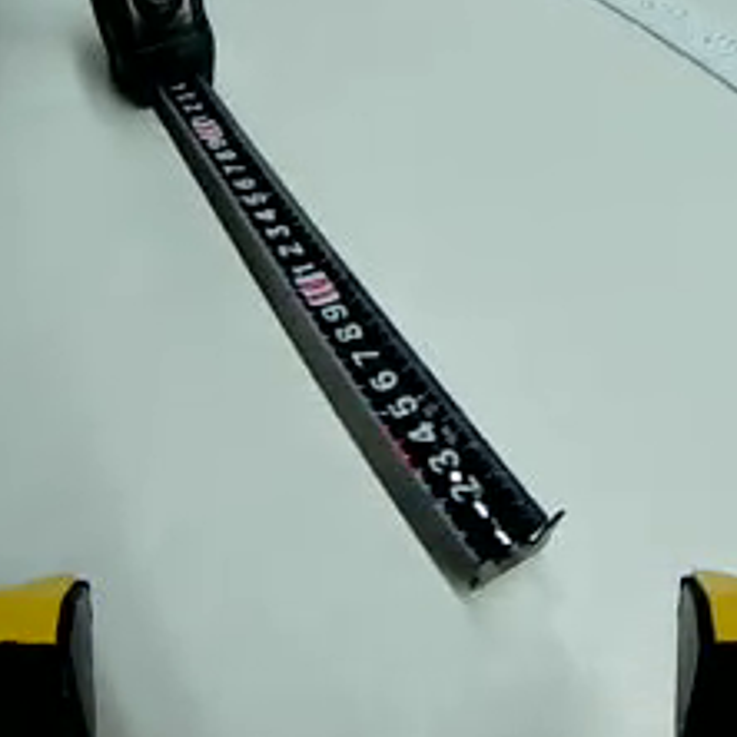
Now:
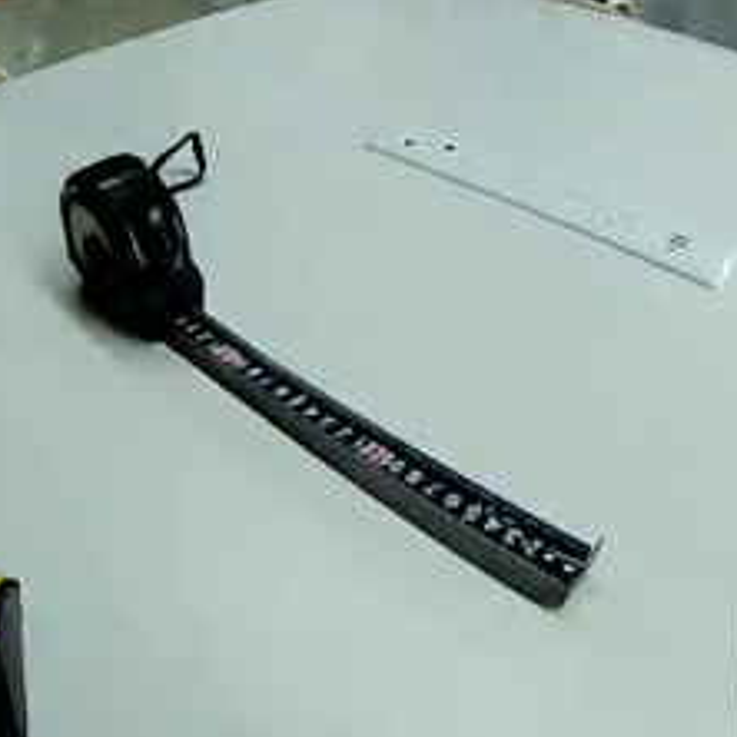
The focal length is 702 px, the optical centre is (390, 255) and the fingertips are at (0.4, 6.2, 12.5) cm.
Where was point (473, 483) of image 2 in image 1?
[424, 365]
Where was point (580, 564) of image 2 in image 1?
[524, 537]
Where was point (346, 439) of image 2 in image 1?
[289, 260]
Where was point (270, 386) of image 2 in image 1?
[235, 175]
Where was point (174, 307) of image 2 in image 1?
[170, 68]
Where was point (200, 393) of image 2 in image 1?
[163, 171]
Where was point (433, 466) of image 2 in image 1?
[380, 324]
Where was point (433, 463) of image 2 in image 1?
[382, 320]
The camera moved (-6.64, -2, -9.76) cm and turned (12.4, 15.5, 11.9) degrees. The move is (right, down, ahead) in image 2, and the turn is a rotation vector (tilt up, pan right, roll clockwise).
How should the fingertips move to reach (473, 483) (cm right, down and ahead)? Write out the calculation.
Same point in image 1: (424, 365)
Lens distortion: small
Without the rotation = (424, 365) rotated by (-12.4, -15.5, -11.9) degrees = (269, 543)
Shift in x = 269 - 473 = -204 px
Pixels from centre = 269 - 390 = -121 px
Depth = (focal length * move right - pixels from centre * move ahead) / shift = (702 * (-6.64) - (-121) * (-9.76)) / (-204) = (-4661.28 - 1180.96) / (-204) = -5842.24 / (-204) = 28.6 cm
Right of the camera ≈ 3.5 cm
Down from the camera ≈ 9.7 cm
Offset = (right, down, depth) - fingertips = (3.5, 9.7, 28.6) - (0.4, 6.2, 12.5) = (3.1, 3.5, 16.1) cm
Between the fingers? no
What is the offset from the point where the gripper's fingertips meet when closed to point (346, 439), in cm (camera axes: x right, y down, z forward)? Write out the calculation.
Same point in image 1: (289, 260)
Lens distortion: small
Without the rotation = (289, 260) rotated by (-12.4, -15.5, -11.9) degrees = (97, 466)
Shift in x = 97 - 346 = -249 px
Pixels from centre = 97 - 390 = -293 px
Depth = (focal length * move right - pixels from centre * move ahead) / shift = (702 * (-6.64) - (-293) * (-9.76)) / (-249) = (-4661.28 - 2859.68) / (-249) = -7520.96 / (-249) = 30.2 cm
Right of the camera ≈ -1.9 cm
Down from the camera ≈ 8.2 cm
Offset = (right, down, depth) - fingertips = (-1.9, 8.2, 30.2) - (0.4, 6.2, 12.5) = (-2.3, 2.0, 17.7) cm
Between the fingers? no
